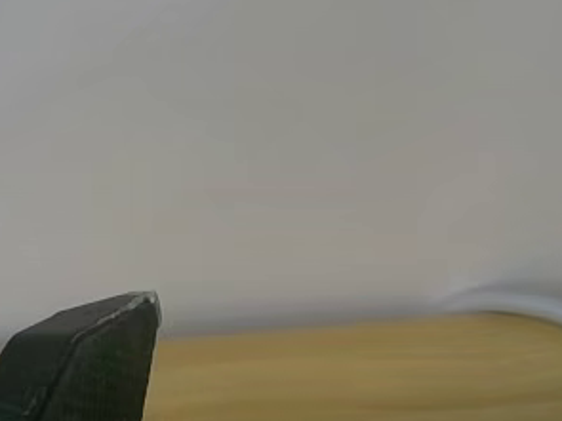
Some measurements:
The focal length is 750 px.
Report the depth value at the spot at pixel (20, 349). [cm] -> 7.8
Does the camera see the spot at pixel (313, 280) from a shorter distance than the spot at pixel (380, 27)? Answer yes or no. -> No.
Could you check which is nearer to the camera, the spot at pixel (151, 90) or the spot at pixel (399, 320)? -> spot at pixel (151, 90)
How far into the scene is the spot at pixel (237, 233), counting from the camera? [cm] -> 26.2
